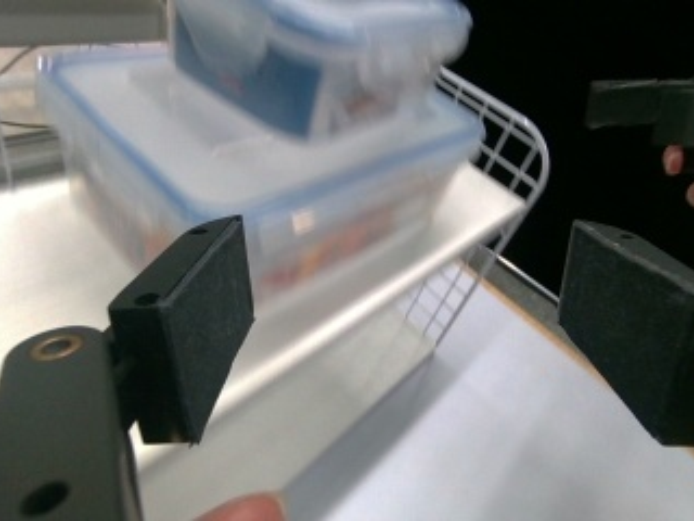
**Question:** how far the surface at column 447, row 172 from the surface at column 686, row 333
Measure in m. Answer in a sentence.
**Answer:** Measured in 3D, the distance from the surface at column 447, row 172 to the surface at column 686, row 333 is 0.190 meters.

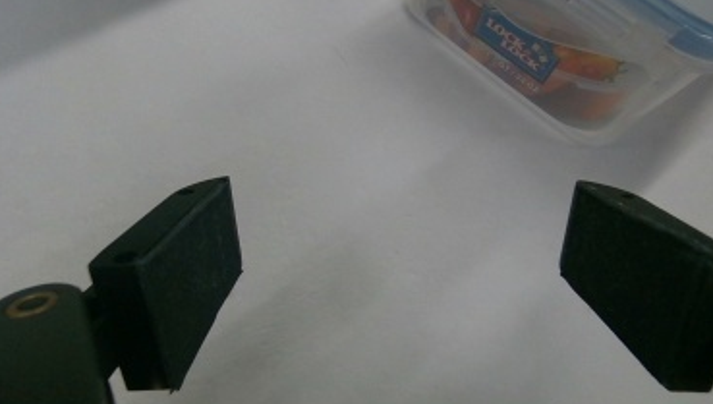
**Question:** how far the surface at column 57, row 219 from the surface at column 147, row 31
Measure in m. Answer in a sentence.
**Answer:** Measured in 3D, the distance from the surface at column 57, row 219 to the surface at column 147, row 31 is 0.087 meters.

